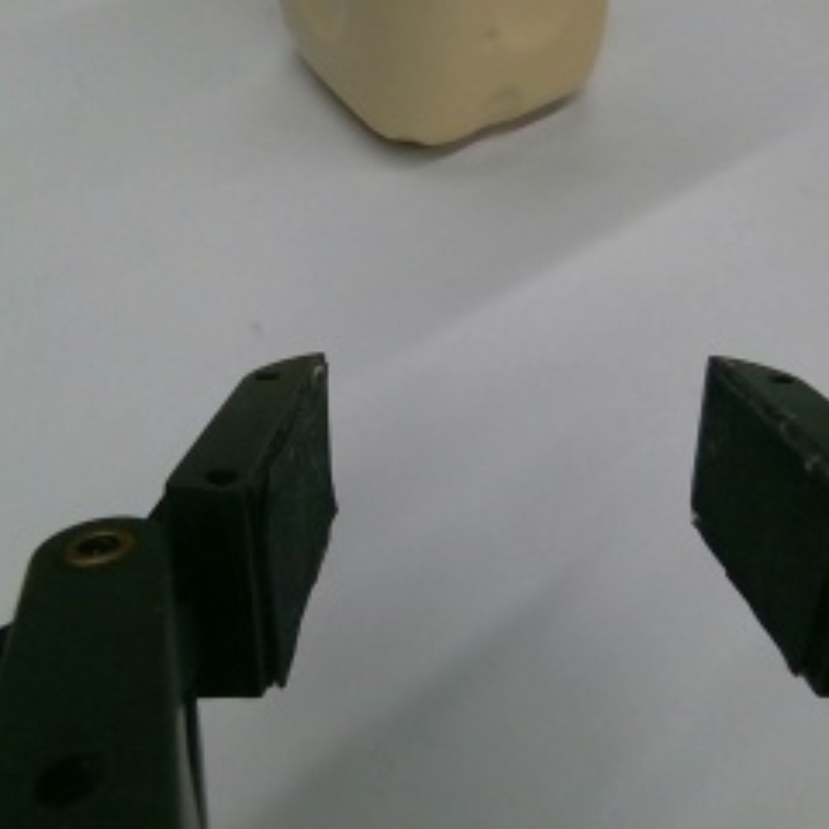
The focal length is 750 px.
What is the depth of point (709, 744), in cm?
13.9
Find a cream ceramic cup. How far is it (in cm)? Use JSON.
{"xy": [436, 67], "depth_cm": 19.2}
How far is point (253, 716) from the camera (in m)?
0.135
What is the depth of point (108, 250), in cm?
19.2
